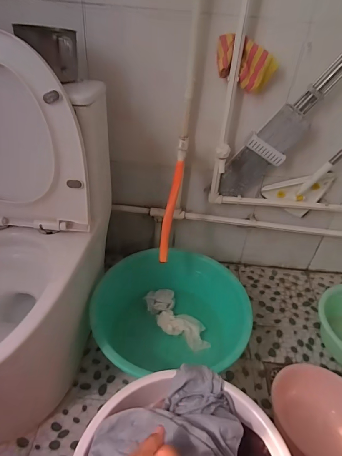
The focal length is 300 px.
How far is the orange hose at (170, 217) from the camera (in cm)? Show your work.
Edges: (179, 160), (160, 262)
True size ≈ 32.1 cm
Size in pixels = sqrt((179 - 160)^2 + (262 - 160)^2) = 104 px
Distance from the camera = focal length * true size / size in pixels = 300 * 32.1 / 104 = 92.6 cm
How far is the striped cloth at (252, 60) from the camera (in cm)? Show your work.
Edges: (218, 38), (276, 70)
True size ≈ 18.4 cm
Size in pixels = sqrt((276 - 218)^2 + (70 - 38)^2) = 66 px
Distance from the camera = focal length * true size / size in pixels = 300 * 18.4 / 66 = 83.6 cm
